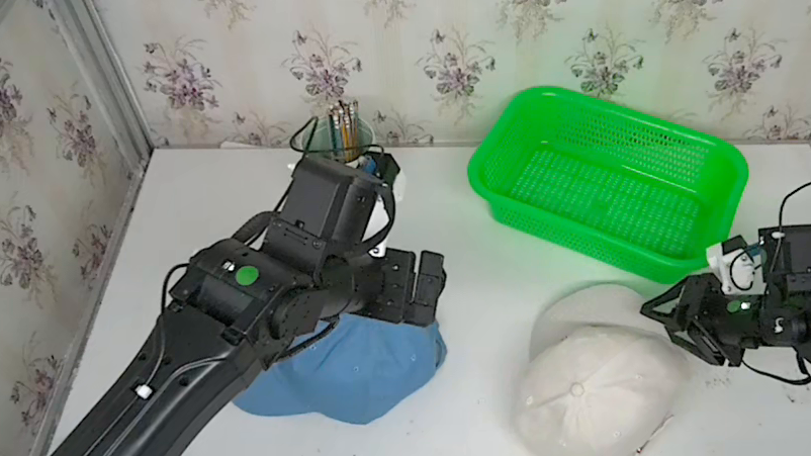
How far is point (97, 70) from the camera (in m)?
1.094
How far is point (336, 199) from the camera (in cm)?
53.9
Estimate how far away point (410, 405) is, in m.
0.928
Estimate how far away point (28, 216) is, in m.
0.960
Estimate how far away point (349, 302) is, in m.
0.603
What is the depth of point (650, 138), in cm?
115.5
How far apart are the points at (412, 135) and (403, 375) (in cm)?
48.7
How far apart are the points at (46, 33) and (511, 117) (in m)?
0.668
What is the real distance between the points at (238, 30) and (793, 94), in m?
0.885
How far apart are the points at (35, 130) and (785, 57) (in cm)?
108.9
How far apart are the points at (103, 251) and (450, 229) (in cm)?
54.0
